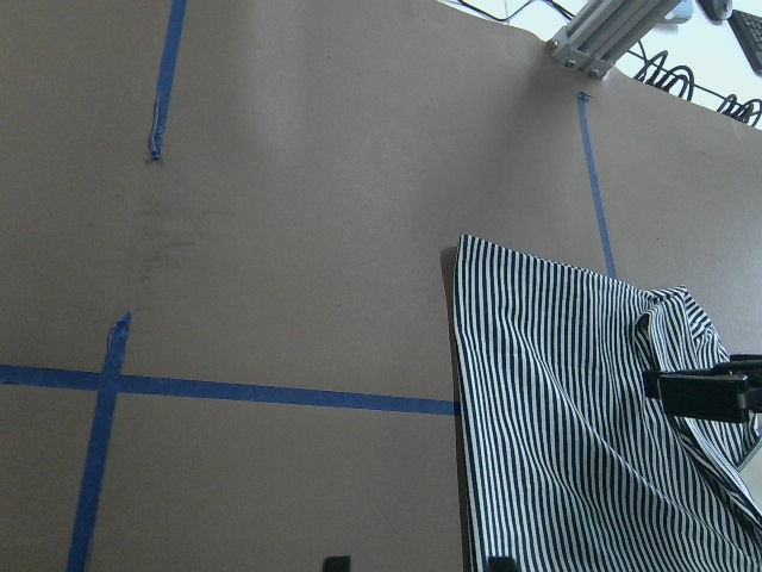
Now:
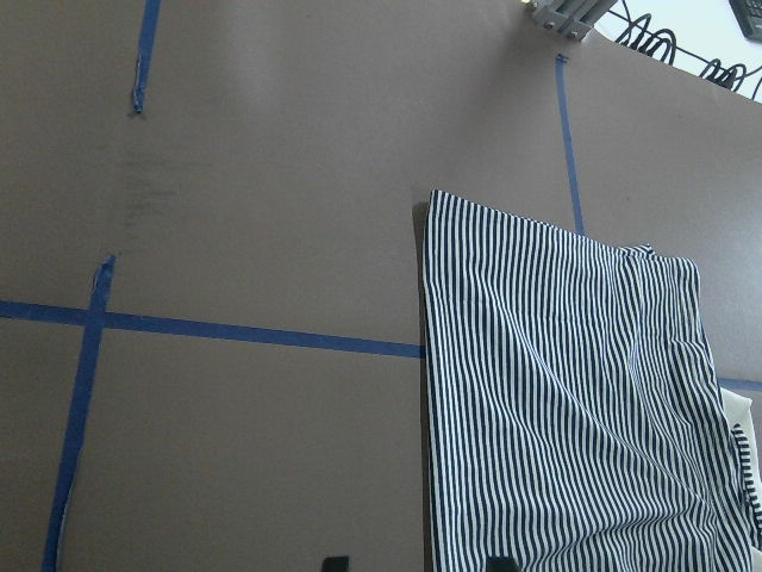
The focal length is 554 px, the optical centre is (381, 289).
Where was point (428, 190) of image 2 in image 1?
[456, 234]
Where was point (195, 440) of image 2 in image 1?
[218, 516]
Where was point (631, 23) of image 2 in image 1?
[647, 61]
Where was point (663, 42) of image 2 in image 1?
[679, 79]
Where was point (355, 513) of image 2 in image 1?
out of view
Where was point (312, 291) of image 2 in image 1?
[339, 345]
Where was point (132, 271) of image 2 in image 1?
[149, 328]
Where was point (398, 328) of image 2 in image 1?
[430, 383]
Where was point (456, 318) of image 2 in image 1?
[491, 371]
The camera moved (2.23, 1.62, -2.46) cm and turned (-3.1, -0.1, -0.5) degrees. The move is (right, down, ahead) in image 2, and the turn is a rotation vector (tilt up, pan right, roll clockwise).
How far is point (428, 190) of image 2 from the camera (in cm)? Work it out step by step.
Same point in image 1: (456, 234)
Lens distortion: small
With the camera's turn undone = (456, 234) rotated by (3.1, 0.1, 0.5) degrees = (458, 204)
Shift in x = 458 - 428 = 30 px
Pixels from centre = 458 - 381 = 77 px
Depth = (focal length · move right - pixels from centre · move ahead) / shift = (554 · 2.23 - 77 · (-2.46)) / 30 = (1235.42 - (-189.42)) / 30 = 1424.84 / 30 = 47.5 cm
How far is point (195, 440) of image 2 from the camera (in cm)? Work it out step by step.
Same point in image 1: (218, 516)
Lens distortion: small
With the camera's turn undone = (218, 516) rotated by (3.1, 0.1, 0.5) degrees = (221, 480)
Shift in y = 480 - 440 = 40 px
Pixels from centre = 480 - 289 = 191 px
Depth = (focal length · move down - pixels from centre · move ahead) / shift = (554 · 1.62 - 191 · (-2.46)) / 40 = (897.48 - (-469.86)) / 40 = 1367.34 / 40 = 34.2 cm
